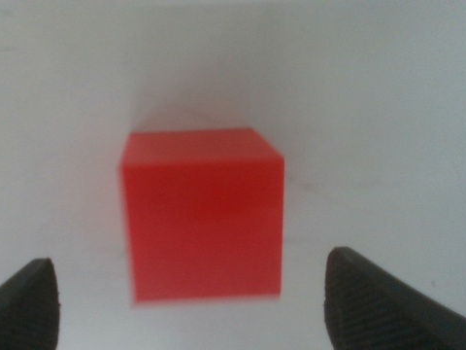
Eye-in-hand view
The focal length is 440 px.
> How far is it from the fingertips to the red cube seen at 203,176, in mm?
I'd put it at 33 mm.
